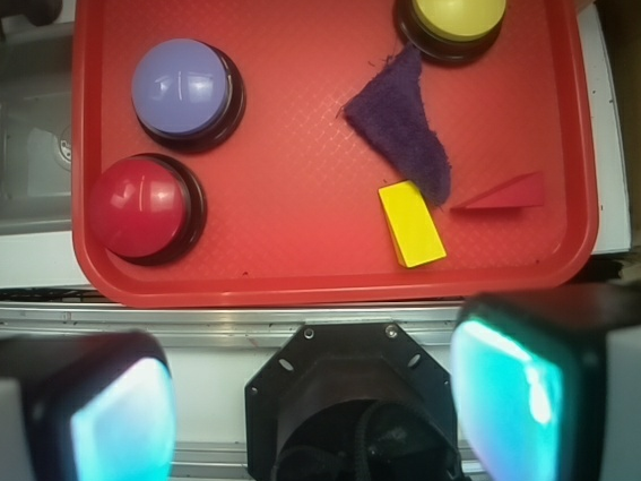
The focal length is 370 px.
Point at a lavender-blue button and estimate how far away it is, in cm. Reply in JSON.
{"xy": [184, 87], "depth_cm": 25.7}
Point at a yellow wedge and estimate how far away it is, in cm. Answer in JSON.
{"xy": [409, 223], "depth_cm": 27.6}
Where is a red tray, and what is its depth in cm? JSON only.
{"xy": [311, 272], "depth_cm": 28.6}
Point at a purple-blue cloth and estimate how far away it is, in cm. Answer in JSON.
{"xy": [404, 125], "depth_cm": 27.6}
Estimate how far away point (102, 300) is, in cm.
29.2
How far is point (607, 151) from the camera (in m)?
0.305
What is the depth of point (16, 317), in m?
0.290
